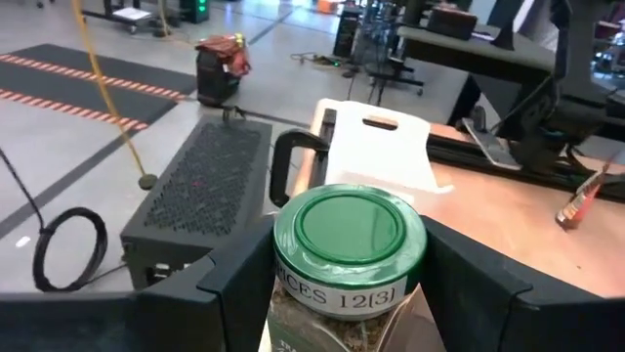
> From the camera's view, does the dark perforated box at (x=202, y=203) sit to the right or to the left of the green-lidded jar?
left
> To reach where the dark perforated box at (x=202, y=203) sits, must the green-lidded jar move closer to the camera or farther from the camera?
farther
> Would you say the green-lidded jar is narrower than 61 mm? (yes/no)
yes
